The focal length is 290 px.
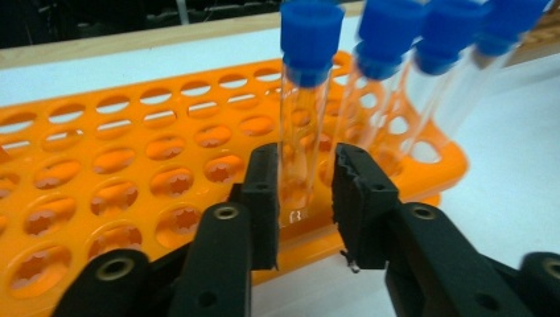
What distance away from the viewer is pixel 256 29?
38.6 centimetres

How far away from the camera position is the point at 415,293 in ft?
0.213

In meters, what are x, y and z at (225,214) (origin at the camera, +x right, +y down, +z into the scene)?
(-0.014, 0.014, 0.072)

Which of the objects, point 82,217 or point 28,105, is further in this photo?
point 28,105

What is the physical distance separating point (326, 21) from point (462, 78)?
2.77 inches

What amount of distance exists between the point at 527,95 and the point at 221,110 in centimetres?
27.7

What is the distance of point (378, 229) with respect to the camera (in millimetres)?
76

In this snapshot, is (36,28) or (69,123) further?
(36,28)

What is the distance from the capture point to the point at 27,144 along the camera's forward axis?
5.33 inches

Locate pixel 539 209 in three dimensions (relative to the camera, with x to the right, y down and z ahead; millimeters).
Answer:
(157, 30, 173)

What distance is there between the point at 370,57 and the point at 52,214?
128 millimetres

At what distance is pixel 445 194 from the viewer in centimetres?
17.9

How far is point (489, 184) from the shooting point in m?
0.185

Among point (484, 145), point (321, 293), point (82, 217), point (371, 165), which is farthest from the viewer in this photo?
point (484, 145)

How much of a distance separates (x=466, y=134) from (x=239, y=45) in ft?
0.763

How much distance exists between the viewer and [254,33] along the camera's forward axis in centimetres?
33.1

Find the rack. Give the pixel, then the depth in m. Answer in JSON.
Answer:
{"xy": [132, 164], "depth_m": 0.126}

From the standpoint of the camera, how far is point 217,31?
1.250 ft
